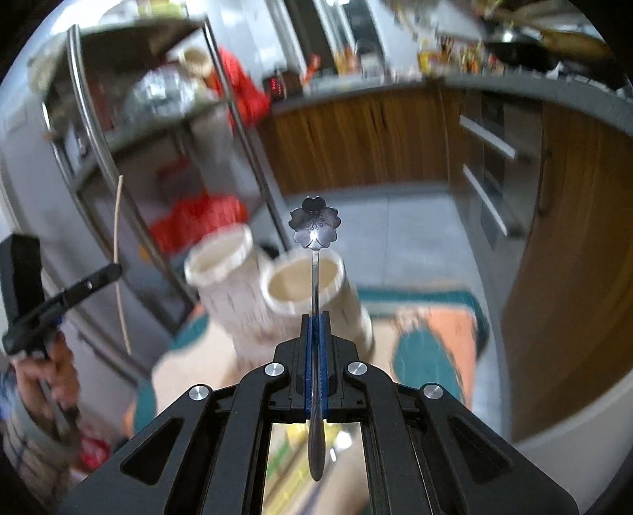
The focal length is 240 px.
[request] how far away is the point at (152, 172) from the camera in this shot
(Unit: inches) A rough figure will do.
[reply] It's about 31 inches away.
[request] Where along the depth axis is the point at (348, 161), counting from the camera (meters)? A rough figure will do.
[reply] About 1.49 meters.
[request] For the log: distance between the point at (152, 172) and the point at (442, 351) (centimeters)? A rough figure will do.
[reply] Around 109 centimeters, point to point.
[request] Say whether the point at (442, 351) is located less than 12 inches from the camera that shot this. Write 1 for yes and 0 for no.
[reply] 1
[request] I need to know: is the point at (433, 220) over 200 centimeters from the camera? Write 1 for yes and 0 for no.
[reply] 0
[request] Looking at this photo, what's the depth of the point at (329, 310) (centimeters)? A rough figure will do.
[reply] Close to 20 centimeters.
